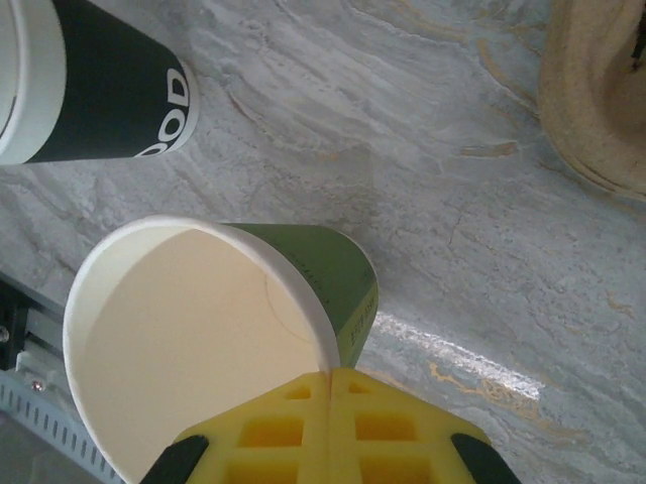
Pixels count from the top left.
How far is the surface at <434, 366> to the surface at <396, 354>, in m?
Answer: 0.021 m
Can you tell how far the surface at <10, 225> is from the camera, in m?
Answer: 0.311 m
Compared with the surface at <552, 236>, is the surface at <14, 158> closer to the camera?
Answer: yes
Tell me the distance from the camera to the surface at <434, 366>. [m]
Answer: 0.208 m
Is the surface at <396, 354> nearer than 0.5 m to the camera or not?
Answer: yes
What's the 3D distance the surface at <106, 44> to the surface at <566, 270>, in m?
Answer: 0.224 m
